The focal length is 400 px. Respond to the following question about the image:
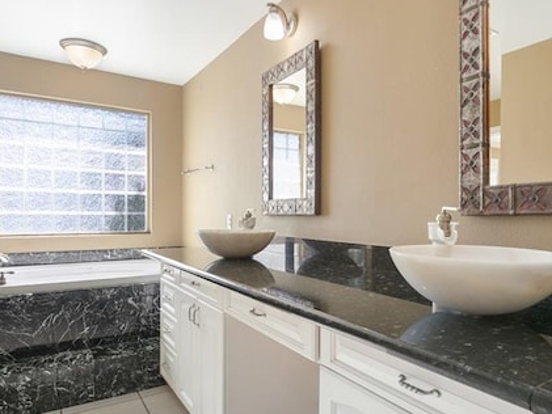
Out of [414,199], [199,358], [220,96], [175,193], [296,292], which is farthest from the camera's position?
[175,193]

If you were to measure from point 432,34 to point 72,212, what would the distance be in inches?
138

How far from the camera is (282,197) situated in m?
2.49

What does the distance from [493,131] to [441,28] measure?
0.48 metres

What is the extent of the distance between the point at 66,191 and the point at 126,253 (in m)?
0.76

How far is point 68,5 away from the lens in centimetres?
276

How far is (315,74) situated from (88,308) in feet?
6.66

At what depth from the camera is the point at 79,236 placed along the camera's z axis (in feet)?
12.9

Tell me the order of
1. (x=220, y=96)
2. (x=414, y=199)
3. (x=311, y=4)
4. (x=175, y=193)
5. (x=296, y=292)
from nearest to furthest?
(x=296, y=292)
(x=414, y=199)
(x=311, y=4)
(x=220, y=96)
(x=175, y=193)

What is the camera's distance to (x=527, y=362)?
614mm

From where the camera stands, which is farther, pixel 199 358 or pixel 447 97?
pixel 199 358

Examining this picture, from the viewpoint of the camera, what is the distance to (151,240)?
425cm

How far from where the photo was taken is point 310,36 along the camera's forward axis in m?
2.29

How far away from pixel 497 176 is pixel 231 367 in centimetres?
123

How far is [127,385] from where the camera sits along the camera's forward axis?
2.56m

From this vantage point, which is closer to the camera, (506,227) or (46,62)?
(506,227)

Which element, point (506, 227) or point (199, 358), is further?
point (199, 358)

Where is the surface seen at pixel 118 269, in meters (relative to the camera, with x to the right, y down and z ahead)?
(-1.35, 0.55, 3.70)

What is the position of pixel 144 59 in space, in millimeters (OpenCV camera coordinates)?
(-1097, -1255, 3673)

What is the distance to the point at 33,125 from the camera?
3.81 m

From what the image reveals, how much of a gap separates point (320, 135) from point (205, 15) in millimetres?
1271

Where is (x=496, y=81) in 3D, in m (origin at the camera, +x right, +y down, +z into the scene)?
(0.73, -0.41, 1.28)

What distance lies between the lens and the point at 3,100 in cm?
370
